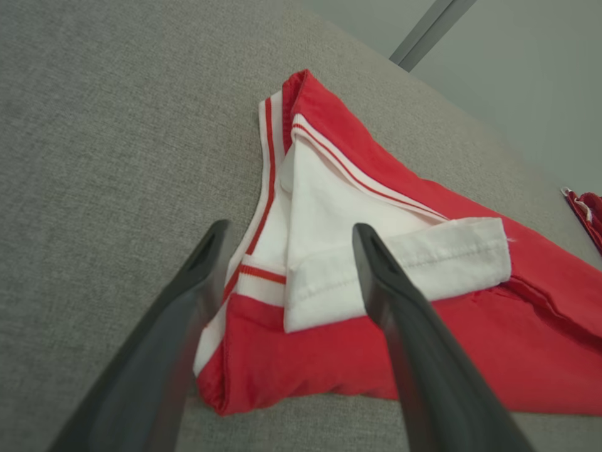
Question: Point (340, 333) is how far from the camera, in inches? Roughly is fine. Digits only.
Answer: 6

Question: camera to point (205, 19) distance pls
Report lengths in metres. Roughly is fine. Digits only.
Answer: 0.21

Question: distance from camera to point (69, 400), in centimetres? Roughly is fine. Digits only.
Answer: 9

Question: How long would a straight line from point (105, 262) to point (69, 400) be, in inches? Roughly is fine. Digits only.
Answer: 2

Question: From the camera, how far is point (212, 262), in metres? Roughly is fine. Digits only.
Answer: 0.09

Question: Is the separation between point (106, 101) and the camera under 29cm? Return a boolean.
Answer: true

